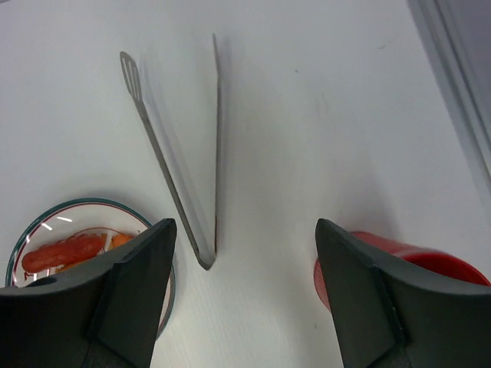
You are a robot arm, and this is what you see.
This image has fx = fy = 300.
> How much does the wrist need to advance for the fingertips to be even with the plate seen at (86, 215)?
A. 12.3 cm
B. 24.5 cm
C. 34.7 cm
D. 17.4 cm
A. 12.3 cm
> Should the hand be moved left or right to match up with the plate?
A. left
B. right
A. left
